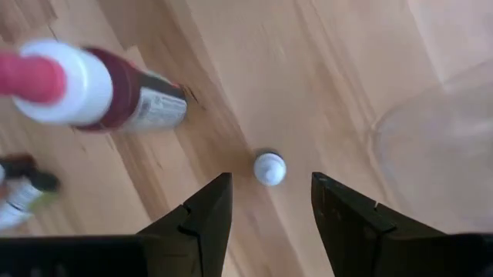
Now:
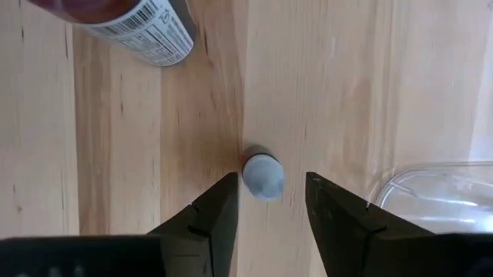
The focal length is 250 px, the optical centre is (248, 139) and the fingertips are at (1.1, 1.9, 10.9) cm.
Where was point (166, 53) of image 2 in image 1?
[170, 117]
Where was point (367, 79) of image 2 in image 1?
[321, 62]
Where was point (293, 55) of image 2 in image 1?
[256, 72]
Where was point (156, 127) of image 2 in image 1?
[186, 166]
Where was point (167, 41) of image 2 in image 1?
[166, 111]
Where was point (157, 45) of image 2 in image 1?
[161, 117]
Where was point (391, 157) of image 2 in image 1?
[371, 109]
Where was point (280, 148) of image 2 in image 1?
[281, 145]
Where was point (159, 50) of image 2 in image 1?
[165, 118]
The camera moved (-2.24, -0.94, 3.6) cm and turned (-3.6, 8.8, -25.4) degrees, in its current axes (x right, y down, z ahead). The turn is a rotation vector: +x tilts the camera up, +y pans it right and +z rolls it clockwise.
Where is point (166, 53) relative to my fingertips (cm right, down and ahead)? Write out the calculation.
Match in image 1: (170, 117)
Lens distortion: small
With the camera's turn undone = (170, 117) rotated by (3.6, -8.8, 25.4) degrees = (148, 57)
Parallax in x = 148 - 166 = -18 px
Pixels from centre = 148 - 248 = -100 px
Depth = (focal length · move right - pixels from centre · move ahead) / parallax = (250 · (-2.24) - (-100) · 3.6) / (-18) = (-560 - (-360)) / (-18) = -200 / (-18) = 11.1 cm
Right of the camera = (x - centre x) · depth / focal length = (166 - 248) · 11.1 / 250 = -3.6 cm
Down from the camera = (y - centre y) · depth / focal length = (53 - 139) · 11.1 / 250 = -3.8 cm
Offset = (right, down, depth) - fingertips = (-3.6, -3.8, 11.1) - (1.1, 1.9, 10.9) = (-4.7, -5.7, 0.2) cm
Between the fingers? no
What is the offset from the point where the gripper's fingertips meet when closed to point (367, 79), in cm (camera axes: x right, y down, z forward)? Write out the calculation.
Match in image 1: (321, 62)
Lens distortion: small
With the camera's turn undone = (321, 62) rotated by (3.6, -8.8, 25.4) degrees = (311, 78)
Parallax in x = 311 - 367 = -56 px
Pixels from centre = 311 - 248 = 63 px
Depth = (focal length · move right - pixels from centre · move ahead) / parallax = (250 · (-2.24) - 63 · 3.6) / (-56) = (-560 - 226.8) / (-56) = -786.8 / (-56) = 14.0 cm
Right of the camera = (x - centre x) · depth / focal length = (367 - 248) · 14.0 / 250 = 6.7 cm
Down from the camera = (y - centre y) · depth / focal length = (79 - 139) · 14.0 / 250 = -3.4 cm
Offset = (right, down, depth) - fingertips = (6.7, -3.4, 14.0) - (1.1, 1.9, 10.9) = (5.6, -5.3, 3.1) cm
Between the fingers? no
